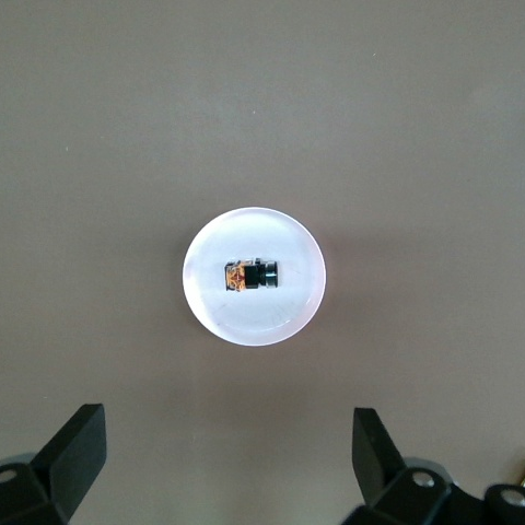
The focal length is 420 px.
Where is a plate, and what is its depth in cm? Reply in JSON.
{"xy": [261, 316], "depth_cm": 57.0}
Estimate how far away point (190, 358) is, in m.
0.587
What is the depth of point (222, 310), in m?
0.567
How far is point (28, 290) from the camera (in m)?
0.568
